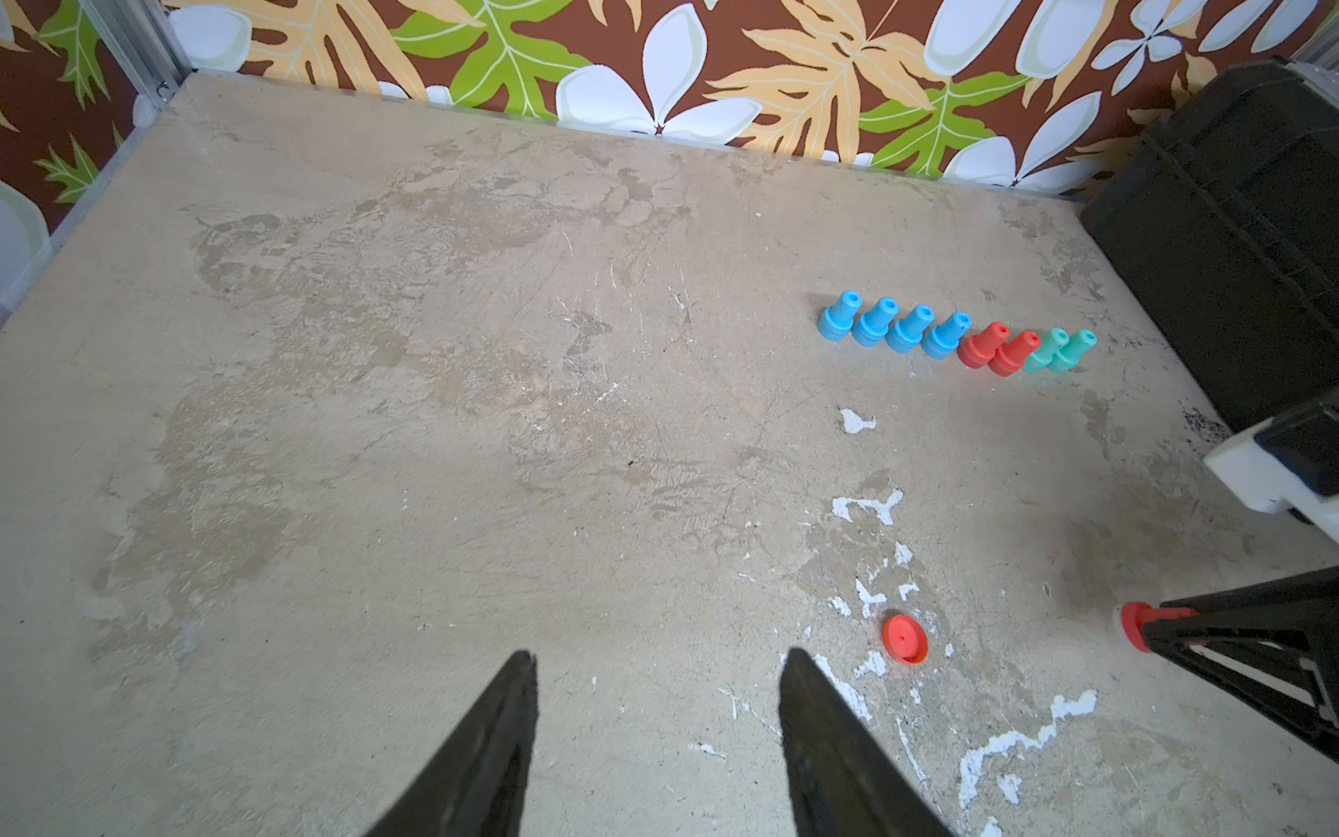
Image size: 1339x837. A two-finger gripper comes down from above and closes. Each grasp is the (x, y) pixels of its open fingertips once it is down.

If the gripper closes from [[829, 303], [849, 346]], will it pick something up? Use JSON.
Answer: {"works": true}

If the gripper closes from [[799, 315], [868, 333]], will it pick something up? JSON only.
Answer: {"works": false, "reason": "blocked"}

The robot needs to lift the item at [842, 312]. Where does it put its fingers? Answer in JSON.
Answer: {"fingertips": [[829, 297], [846, 353]]}

